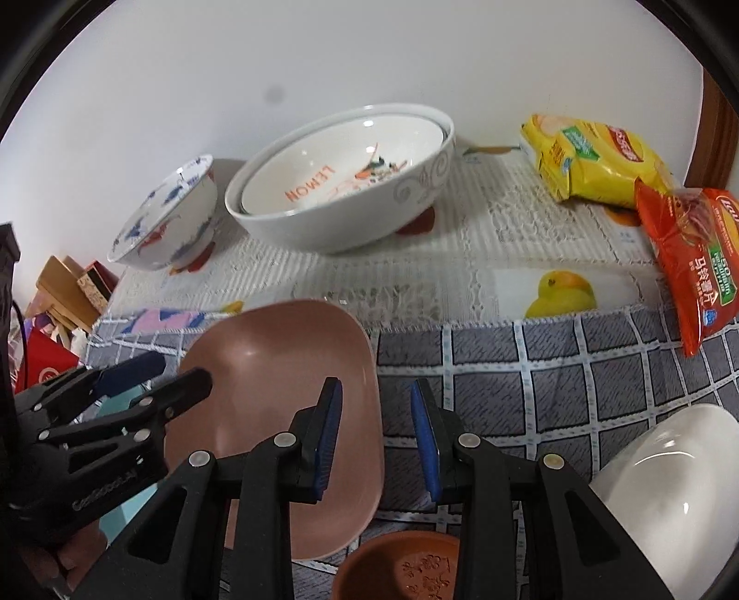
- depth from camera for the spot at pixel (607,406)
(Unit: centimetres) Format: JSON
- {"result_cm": 10.9}
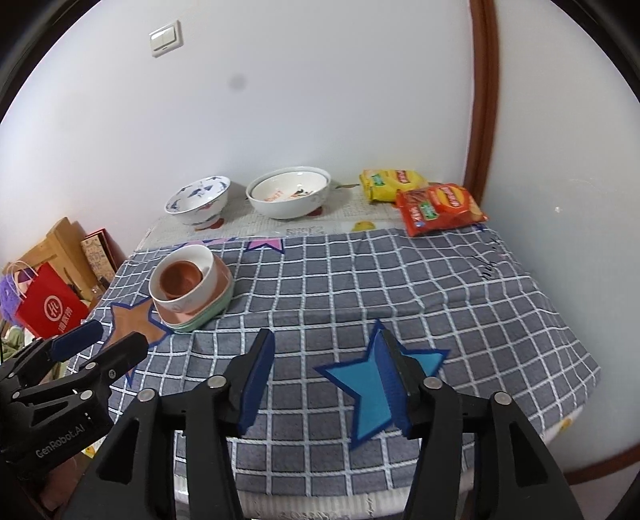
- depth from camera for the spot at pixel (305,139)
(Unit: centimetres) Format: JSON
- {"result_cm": 56.5}
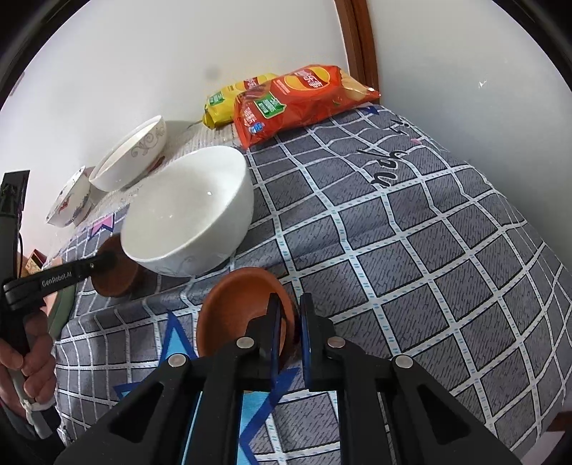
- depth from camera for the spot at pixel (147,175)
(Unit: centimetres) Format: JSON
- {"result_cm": 32.8}
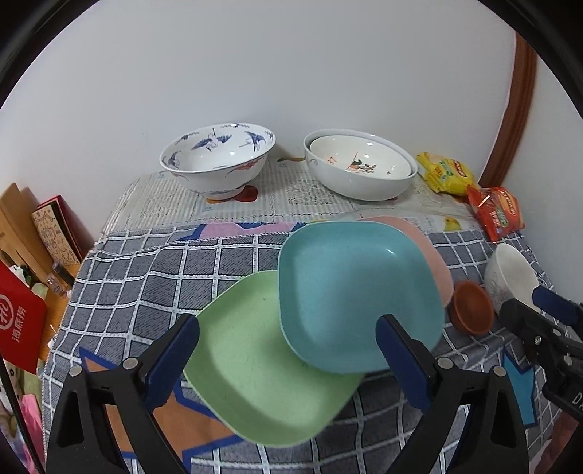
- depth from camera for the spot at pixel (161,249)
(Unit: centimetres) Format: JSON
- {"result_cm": 24.8}
